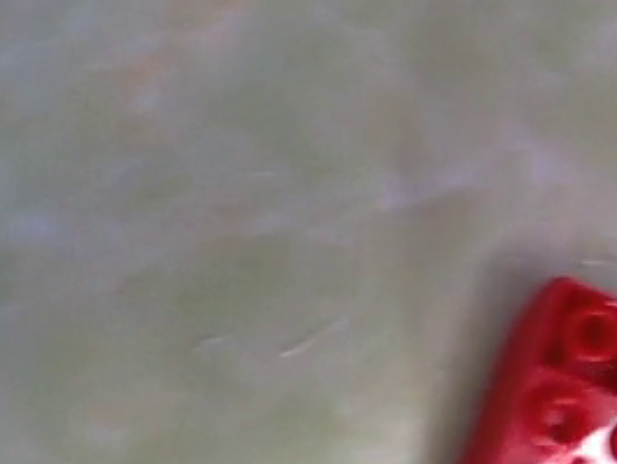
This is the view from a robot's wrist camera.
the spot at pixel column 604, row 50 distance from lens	18.2 centimetres
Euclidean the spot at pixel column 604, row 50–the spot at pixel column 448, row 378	7.3 centimetres
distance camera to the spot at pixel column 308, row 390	17.8 centimetres
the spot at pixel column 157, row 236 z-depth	17.6 centimetres
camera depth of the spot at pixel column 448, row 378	17.9 centimetres
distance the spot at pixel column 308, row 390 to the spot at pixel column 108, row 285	4.3 centimetres
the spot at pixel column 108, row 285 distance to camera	17.6 centimetres
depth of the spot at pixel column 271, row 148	17.8 centimetres
